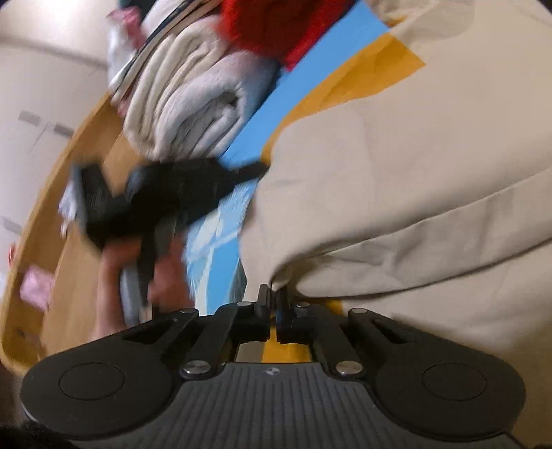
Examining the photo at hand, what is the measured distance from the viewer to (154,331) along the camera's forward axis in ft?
0.244

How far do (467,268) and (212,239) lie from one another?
46.5cm

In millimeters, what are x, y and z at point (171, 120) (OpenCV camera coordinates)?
(-313, -337, 688)

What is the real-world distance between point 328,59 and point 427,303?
398 mm

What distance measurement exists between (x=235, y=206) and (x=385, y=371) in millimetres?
408

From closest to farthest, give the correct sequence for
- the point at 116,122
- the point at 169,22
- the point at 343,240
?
the point at 343,240 → the point at 169,22 → the point at 116,122

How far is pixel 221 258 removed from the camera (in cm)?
40.7

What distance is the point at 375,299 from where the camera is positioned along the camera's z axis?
117 millimetres

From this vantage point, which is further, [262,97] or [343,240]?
[262,97]

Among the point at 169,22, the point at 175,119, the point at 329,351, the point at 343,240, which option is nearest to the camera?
the point at 329,351

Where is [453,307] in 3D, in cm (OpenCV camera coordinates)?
(7.3, 3.1, 8.3)

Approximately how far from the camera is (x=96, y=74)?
0.981 meters

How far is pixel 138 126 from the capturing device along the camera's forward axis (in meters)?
0.819

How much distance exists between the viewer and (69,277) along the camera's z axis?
672 millimetres

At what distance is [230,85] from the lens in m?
0.540

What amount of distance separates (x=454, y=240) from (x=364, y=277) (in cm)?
4.7

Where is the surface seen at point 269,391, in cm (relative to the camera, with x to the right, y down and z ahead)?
(-0.1, 3.5, 4.9)

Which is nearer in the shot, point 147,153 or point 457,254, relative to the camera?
point 457,254

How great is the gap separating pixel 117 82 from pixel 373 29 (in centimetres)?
79.1

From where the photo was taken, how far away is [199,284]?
464mm

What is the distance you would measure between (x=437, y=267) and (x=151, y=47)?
839 mm

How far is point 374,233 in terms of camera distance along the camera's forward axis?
108 millimetres

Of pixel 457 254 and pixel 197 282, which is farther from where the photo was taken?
pixel 197 282
